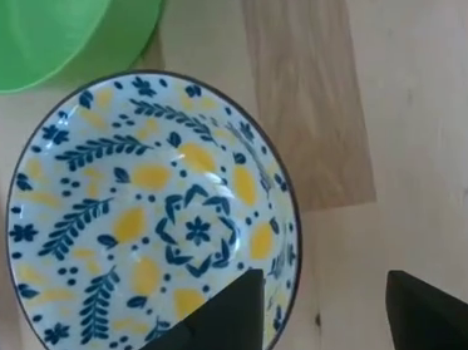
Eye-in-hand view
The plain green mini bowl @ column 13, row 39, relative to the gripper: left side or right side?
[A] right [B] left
B

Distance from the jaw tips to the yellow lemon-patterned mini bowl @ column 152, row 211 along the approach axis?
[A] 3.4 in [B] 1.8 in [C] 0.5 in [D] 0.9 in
A

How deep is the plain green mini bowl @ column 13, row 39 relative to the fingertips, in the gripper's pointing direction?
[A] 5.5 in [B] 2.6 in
A

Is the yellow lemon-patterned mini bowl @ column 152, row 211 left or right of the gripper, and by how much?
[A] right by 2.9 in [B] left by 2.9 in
B

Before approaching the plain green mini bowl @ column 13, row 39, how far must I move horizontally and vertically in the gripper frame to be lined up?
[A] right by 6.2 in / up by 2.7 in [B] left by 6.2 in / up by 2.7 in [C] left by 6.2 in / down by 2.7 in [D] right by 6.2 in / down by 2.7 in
B

